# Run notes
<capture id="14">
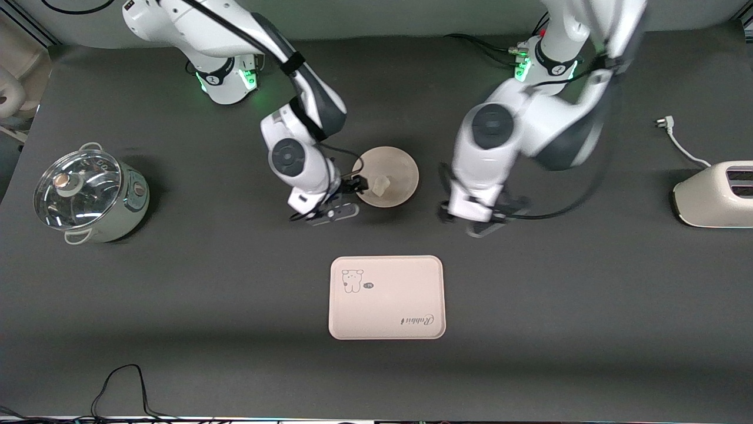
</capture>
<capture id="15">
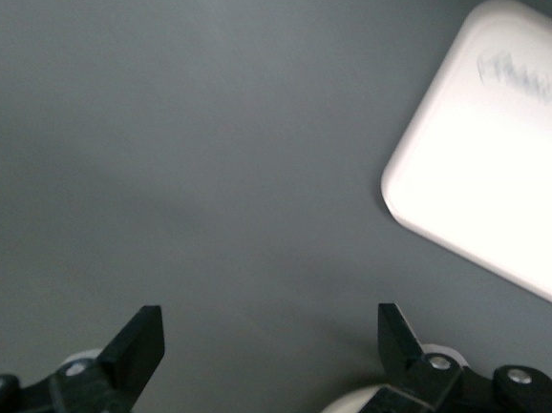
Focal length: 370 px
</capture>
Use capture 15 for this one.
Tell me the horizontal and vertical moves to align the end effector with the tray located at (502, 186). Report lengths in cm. right 21 and up 5
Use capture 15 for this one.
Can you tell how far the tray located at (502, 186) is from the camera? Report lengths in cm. 35
